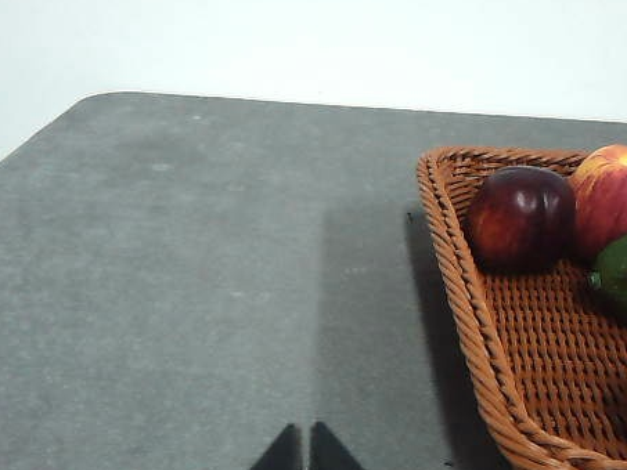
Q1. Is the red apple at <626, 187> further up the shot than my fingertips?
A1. Yes

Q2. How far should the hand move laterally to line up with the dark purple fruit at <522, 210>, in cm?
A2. Right by 12 centimeters

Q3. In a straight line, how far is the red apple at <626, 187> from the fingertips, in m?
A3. 0.31 meters

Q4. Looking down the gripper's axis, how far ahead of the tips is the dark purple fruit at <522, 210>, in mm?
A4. 246 millimeters

